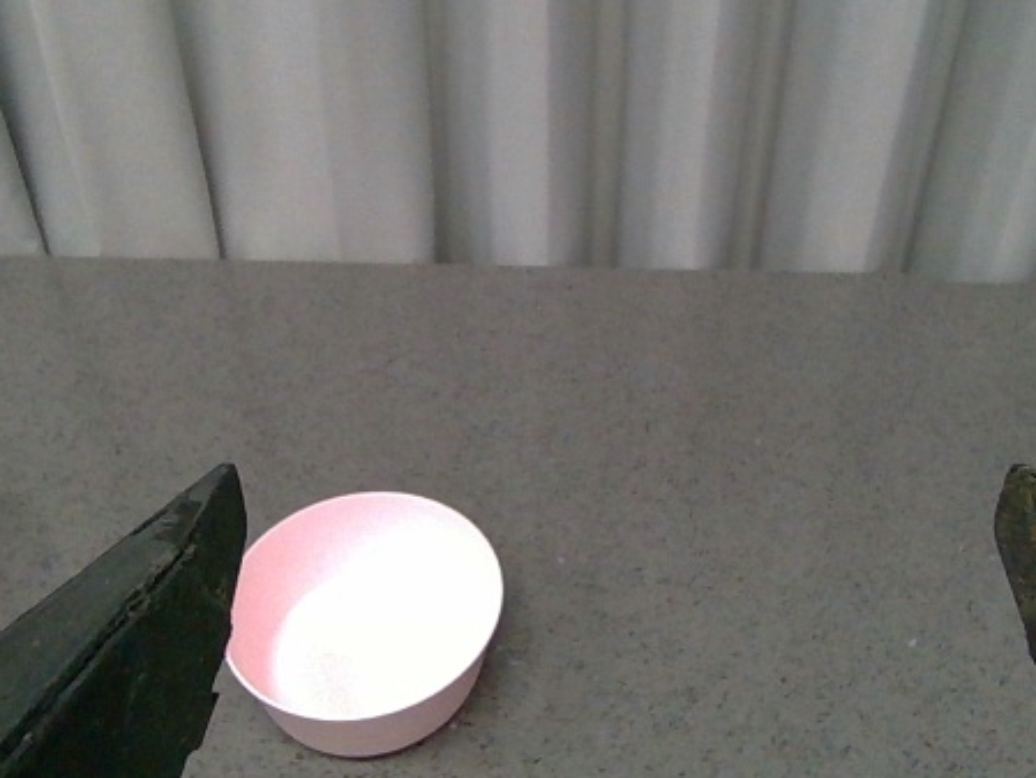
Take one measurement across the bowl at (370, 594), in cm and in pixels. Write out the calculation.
True size ≈ 11.6 cm
Opposite edges: (329, 754), (395, 491)
Size in the image = √((395 − 329)² + (754 − 491)²) = 271 px
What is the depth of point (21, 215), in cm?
73.0
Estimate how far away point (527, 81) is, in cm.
66.4
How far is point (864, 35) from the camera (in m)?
0.653
